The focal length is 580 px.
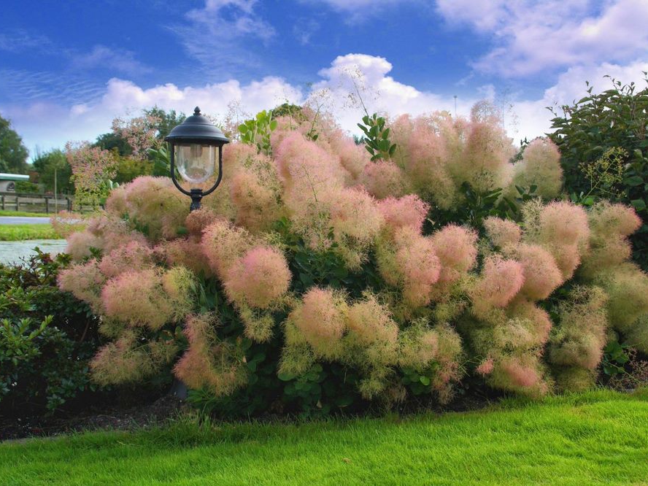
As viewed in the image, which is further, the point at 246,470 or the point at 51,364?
the point at 51,364

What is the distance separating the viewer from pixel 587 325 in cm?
384

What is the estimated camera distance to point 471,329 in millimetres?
3666

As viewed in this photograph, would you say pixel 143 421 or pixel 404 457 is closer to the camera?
pixel 404 457

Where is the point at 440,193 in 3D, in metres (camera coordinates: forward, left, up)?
(4.22, -0.85, 0.36)

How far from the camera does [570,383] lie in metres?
3.94

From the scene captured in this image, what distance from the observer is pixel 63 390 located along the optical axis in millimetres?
3914

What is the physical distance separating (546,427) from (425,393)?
0.79 metres

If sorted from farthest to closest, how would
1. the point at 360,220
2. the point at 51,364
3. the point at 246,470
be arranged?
1. the point at 51,364
2. the point at 360,220
3. the point at 246,470

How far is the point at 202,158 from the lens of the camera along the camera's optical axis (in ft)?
14.0

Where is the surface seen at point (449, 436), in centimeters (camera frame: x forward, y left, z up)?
(316, -68, -105)

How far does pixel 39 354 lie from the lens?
3.82 metres

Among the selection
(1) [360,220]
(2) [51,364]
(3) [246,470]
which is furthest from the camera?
(2) [51,364]

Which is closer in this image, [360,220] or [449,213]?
[360,220]

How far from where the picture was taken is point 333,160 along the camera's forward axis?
4089 mm

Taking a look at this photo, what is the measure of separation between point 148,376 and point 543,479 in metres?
2.60

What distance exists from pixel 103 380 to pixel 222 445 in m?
1.09

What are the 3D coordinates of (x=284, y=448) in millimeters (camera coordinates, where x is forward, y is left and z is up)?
(3039, 207, -1072)

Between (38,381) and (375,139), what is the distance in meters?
3.01

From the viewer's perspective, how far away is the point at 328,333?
122 inches

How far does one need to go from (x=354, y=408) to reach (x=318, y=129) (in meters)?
2.39

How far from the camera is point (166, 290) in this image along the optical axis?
11.4ft

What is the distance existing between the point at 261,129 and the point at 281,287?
2.18 meters
